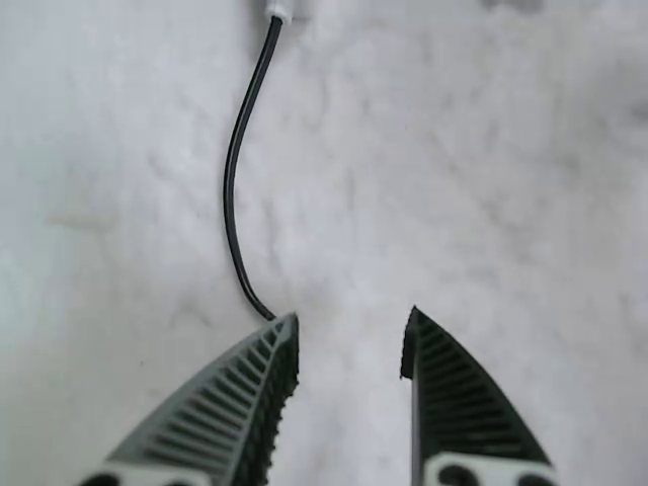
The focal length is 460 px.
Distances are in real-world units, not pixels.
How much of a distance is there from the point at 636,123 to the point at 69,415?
0.240 m

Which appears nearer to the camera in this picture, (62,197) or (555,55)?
(555,55)

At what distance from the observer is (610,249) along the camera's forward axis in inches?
6.16

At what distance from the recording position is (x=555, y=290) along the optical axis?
158 mm

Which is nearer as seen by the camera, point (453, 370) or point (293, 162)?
point (453, 370)

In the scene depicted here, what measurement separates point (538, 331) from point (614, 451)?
1.76 inches

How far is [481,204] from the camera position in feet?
0.542

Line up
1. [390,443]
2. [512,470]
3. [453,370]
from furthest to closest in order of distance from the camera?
1. [390,443]
2. [453,370]
3. [512,470]

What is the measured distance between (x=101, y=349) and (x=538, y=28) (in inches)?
8.18

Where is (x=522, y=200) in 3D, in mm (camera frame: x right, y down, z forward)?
(70, -15, 163)

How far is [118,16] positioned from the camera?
199 millimetres

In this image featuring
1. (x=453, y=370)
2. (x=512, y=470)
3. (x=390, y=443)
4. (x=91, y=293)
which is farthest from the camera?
(x=91, y=293)

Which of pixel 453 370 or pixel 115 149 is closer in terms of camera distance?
pixel 453 370

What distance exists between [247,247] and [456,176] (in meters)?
0.083

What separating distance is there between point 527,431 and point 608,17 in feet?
0.508

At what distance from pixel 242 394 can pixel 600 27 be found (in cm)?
17.4

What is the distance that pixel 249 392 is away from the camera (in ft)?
0.322

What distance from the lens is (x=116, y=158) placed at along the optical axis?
0.631 feet

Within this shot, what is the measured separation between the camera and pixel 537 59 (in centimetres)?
16.7

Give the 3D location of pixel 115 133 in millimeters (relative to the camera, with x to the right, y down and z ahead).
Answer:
(-88, -47, 194)

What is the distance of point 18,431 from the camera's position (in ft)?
0.617

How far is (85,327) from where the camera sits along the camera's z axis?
7.38 inches

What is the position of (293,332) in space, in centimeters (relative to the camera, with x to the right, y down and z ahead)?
(-0.8, 2.3, 11.8)
